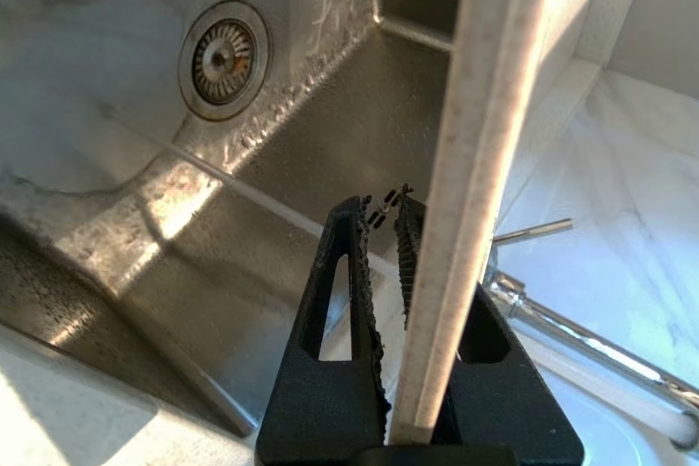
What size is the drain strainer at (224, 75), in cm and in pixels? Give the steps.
True span ~ 11.0 cm
Edges: (224, 1), (224, 118)
Span in pixels = 118 - 1 = 117 px
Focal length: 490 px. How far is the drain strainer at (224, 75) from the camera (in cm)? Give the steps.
Depth = focal length * true span / span in pixels = 490 * 11.0 / 117 = 46.1 cm
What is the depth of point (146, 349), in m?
0.44
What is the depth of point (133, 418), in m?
0.23
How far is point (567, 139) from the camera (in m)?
0.65
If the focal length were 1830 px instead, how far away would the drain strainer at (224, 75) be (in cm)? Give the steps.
Depth = focal length * true span / span in pixels = 1830 * 11.0 / 117 = 172.1 cm
